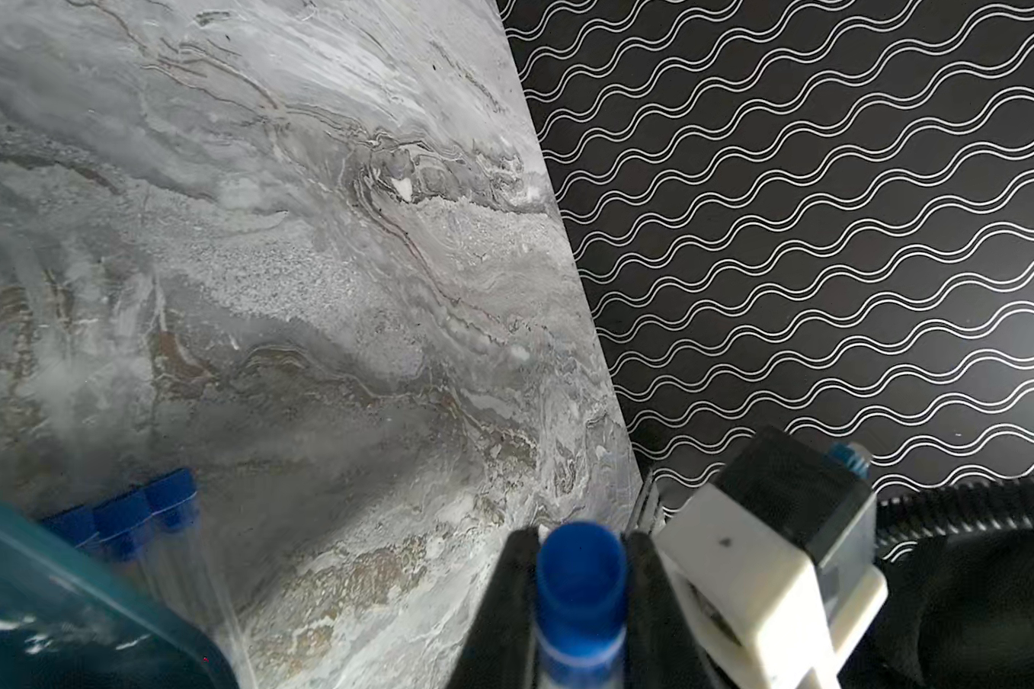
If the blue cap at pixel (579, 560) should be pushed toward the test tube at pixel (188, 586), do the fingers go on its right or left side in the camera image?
right
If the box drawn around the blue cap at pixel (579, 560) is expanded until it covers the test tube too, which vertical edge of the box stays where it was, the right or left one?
right
